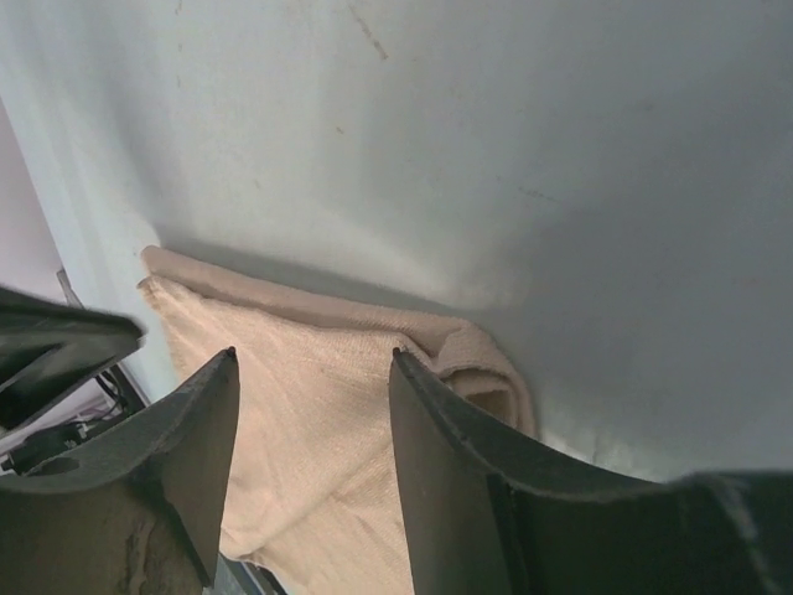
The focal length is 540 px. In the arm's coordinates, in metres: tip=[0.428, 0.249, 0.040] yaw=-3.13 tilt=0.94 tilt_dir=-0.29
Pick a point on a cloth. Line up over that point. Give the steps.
Cloth: pixel (312, 508)
Going straight down, the gripper lands at: (360, 333)
Error right in the picture: about -0.024 m
Error up in the picture: about -0.126 m
Picture right, in the arm's axes = (cos(yaw), sin(yaw)) = (cos(-3.13), sin(-3.13)) = (-1.000, -0.012)
Picture up, in the arm's axes = (-sin(yaw), cos(yaw)) = (0.012, -1.000)
Move = error right * picture right + error up * picture up = -0.024 * (-1.000, -0.012) + (-0.126) * (0.012, -1.000) = (0.022, 0.126) m
Target = tip + move = (0.428, 0.249) + (0.022, 0.126) = (0.450, 0.375) m
Distance to move = sqrt(0.022^2 + 0.126^2) = 0.128 m
Lined up already (within 0.02 m)? 0.128 >= 0.02, so no
